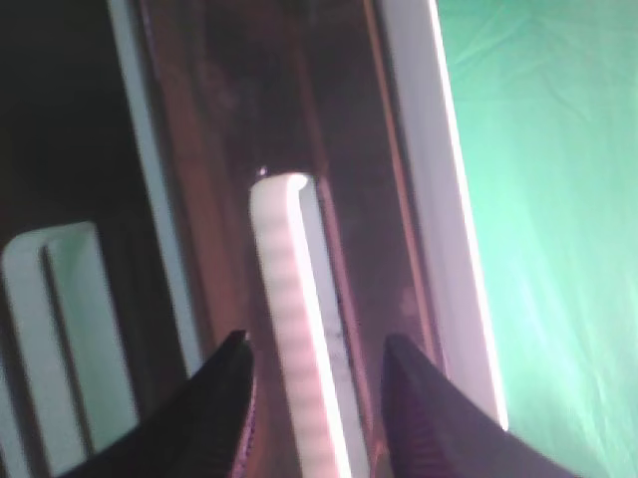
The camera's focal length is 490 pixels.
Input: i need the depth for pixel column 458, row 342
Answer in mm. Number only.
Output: 159
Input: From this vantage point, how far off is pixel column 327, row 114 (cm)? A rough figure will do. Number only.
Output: 16
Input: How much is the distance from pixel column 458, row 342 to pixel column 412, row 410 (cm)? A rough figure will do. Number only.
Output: 7
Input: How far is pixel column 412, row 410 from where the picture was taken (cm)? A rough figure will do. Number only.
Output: 9
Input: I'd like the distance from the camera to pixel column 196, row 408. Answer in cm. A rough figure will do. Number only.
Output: 8
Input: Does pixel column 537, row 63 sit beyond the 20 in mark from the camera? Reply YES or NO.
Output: NO
